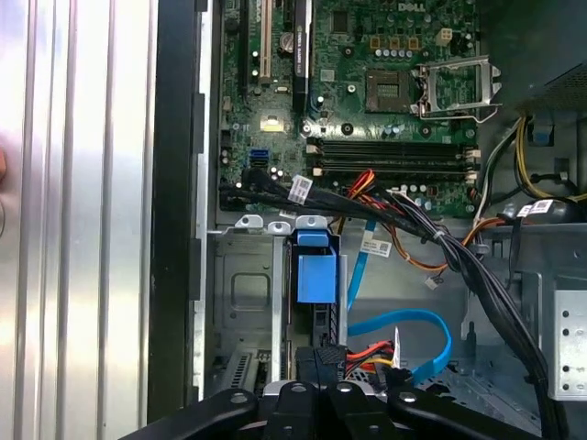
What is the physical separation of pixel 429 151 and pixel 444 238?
0.338ft

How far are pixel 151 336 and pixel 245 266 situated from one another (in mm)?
176

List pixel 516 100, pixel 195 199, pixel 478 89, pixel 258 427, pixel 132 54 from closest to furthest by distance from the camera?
pixel 258 427, pixel 195 199, pixel 516 100, pixel 478 89, pixel 132 54

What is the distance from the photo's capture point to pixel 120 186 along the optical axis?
358 millimetres

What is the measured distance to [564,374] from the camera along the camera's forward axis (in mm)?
198

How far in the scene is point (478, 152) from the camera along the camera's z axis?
32.9 centimetres

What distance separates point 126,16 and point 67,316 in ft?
1.00

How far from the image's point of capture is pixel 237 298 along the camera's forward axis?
35.3 centimetres

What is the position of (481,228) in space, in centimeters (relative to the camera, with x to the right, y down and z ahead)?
(17.2, 0.4, 32.6)

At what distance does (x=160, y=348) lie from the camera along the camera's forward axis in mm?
181

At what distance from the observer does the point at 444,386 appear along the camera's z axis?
0.31 metres

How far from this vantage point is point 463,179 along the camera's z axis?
13.40 inches

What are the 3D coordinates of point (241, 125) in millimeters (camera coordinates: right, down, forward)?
(-47, -93, 344)

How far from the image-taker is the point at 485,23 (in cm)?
34.9

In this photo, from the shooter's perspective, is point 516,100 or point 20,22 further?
point 20,22

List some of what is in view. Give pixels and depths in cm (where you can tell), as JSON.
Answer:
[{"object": "black connector", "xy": [321, 356]}, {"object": "blue ribbon cable", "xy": [406, 314]}, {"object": "disk", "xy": [314, 273], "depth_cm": 20.1}]

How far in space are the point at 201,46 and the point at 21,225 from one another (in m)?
0.29
